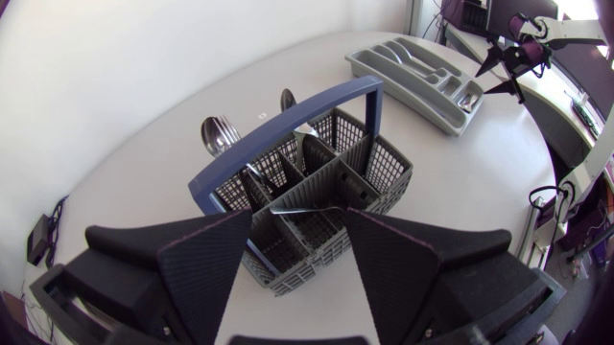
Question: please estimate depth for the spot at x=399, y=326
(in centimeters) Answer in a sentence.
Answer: The depth of the spot at x=399, y=326 is 5.2 centimeters.

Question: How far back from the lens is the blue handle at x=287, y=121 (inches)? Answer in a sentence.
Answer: From the lens, the blue handle at x=287, y=121 is about 6.5 inches away.

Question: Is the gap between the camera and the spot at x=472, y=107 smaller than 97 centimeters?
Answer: Yes.

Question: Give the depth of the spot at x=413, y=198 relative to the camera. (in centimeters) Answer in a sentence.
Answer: The camera is separated from the spot at x=413, y=198 by 33.2 centimeters.

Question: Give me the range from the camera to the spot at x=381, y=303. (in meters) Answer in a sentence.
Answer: The distance between the lens and the spot at x=381, y=303 is 0.067 meters.

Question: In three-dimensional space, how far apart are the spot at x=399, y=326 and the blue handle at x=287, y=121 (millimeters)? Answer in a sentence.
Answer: As the crow flies, the spot at x=399, y=326 to the blue handle at x=287, y=121 is 148 millimeters.

